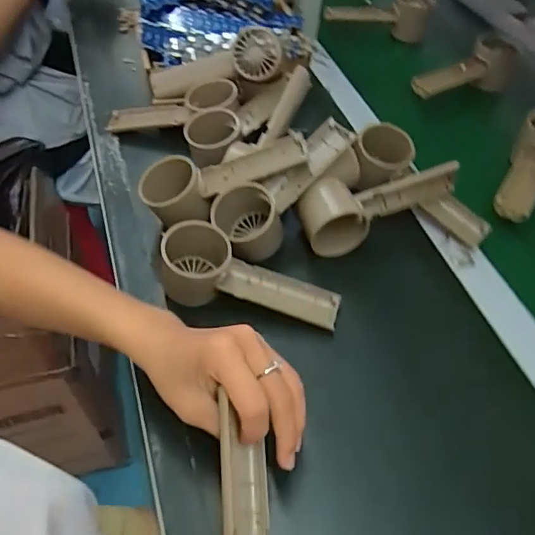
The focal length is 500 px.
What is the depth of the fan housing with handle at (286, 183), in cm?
47.3
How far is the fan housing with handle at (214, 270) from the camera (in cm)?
43.2
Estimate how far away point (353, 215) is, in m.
0.46
